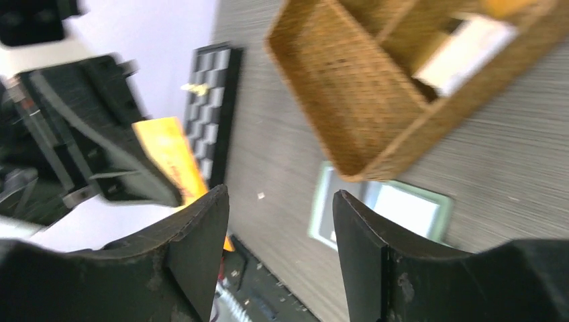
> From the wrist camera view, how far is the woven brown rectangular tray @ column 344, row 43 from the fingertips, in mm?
Close to 284 millimeters.
